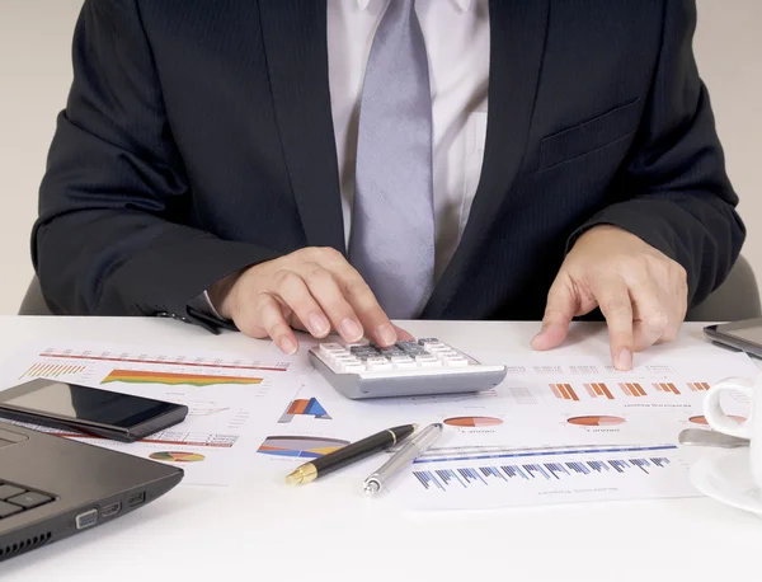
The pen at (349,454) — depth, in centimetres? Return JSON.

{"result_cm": 114.5}

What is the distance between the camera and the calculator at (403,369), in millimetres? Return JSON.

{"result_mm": 1280}

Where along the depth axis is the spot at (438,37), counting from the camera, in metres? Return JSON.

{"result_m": 1.782}

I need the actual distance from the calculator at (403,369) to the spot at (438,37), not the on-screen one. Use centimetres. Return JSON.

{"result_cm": 61.9}

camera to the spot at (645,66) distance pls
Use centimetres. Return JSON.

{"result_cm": 178.9}

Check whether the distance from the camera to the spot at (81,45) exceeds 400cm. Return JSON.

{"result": false}

